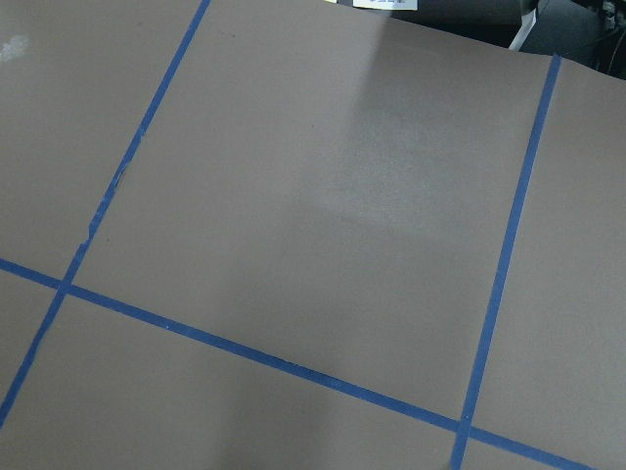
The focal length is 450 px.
What's the camera depth reading for the spot at (173, 215)?
a. 266 mm
b. 801 mm
c. 462 mm
-> c
For the spot at (97, 345) and the spot at (41, 88), whose distance to the camera is larger?
a. the spot at (41, 88)
b. the spot at (97, 345)
-> a
Under 200 mm from the camera, the spot at (511, 180)?
a. No
b. Yes
-> a
how far away is the spot at (558, 280) from the camera in this shot
a. 241 mm
b. 437 mm
c. 790 mm
-> b
Depth of the spot at (274, 223) from the viewer?
a. 242 mm
b. 457 mm
-> b
At what distance from the camera does the spot at (473, 60) appear?
a. 851 mm
b. 500 mm
-> b
